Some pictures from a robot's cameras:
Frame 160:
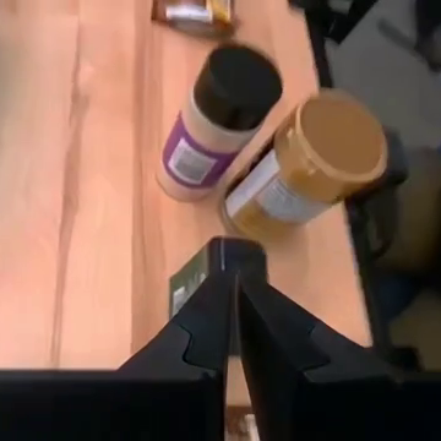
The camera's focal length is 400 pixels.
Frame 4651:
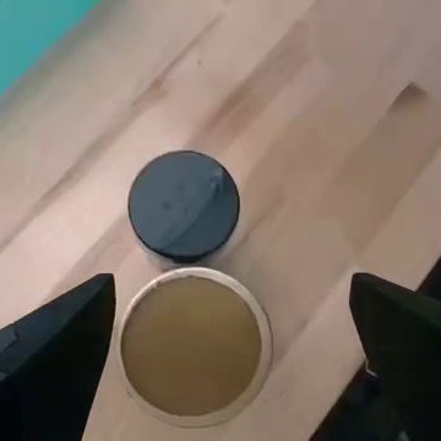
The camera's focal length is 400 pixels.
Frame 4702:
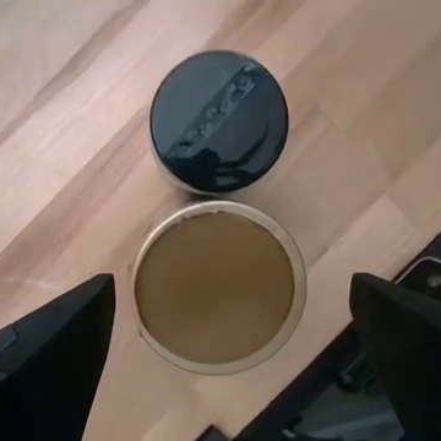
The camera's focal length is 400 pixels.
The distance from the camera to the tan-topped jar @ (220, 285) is 13.4cm.
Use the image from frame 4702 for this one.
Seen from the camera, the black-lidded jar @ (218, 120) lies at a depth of 12.5cm.
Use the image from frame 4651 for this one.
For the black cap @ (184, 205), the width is 4.4cm.
